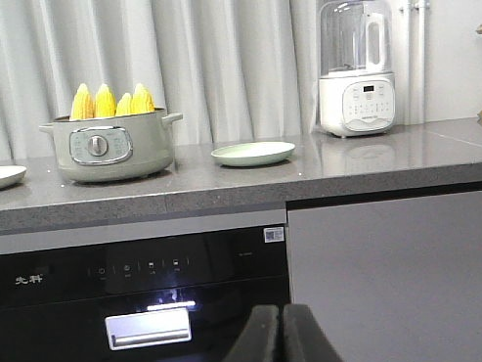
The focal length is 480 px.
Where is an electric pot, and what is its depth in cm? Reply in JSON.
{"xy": [121, 147], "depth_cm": 98.5}
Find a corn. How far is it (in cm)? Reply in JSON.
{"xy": [82, 110], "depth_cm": 109.3}
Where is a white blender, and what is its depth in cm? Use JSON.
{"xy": [356, 82], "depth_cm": 132.2}
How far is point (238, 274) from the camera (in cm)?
99.7
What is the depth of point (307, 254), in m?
0.996
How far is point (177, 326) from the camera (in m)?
1.019
